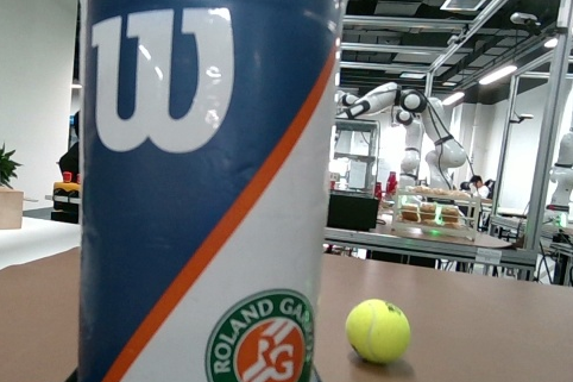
Find the loose ball and give the pixel.
Answer: (377,329)
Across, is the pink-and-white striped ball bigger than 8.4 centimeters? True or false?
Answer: I can't find the pink-and-white striped ball in this picture.
